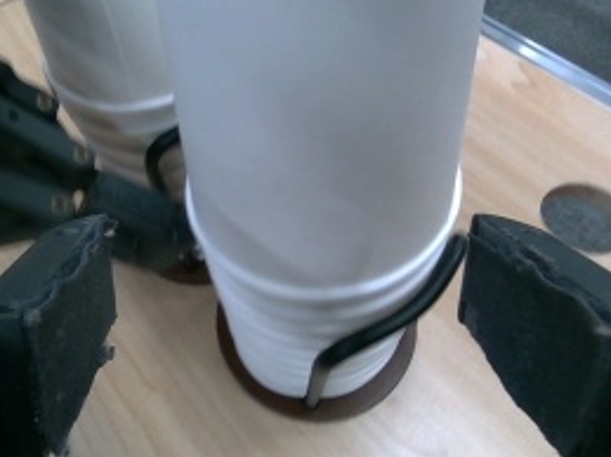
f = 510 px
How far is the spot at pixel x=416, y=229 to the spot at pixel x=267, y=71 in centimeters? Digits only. 6.6
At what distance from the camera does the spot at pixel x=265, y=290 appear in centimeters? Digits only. 15.6
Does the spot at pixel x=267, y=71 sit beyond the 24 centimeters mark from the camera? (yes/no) No
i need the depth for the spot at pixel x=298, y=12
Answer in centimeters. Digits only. 9.4
